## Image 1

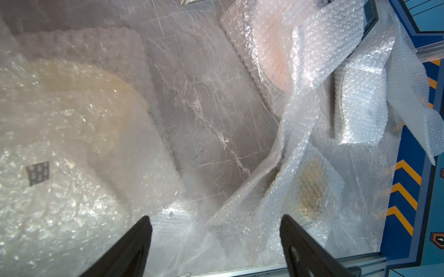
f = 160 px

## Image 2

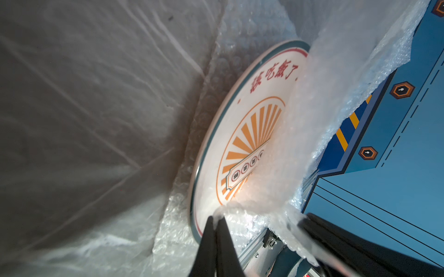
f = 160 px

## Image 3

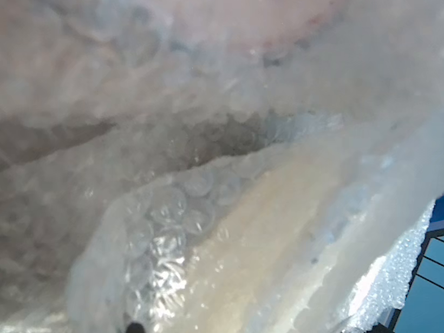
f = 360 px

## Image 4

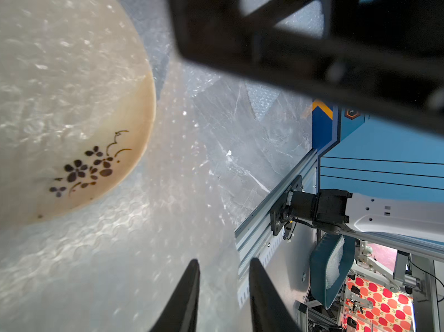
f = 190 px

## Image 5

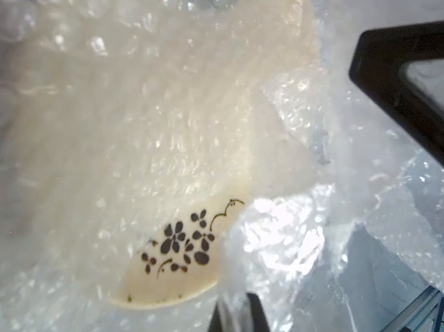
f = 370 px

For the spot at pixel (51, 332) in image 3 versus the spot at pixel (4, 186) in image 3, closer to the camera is the spot at pixel (4, 186) in image 3.
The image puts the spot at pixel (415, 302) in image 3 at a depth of 76.3 cm.
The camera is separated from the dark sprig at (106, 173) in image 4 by 14.7 cm.
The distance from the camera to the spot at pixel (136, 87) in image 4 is 16.3 cm.
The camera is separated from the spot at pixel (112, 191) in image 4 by 15.6 cm.
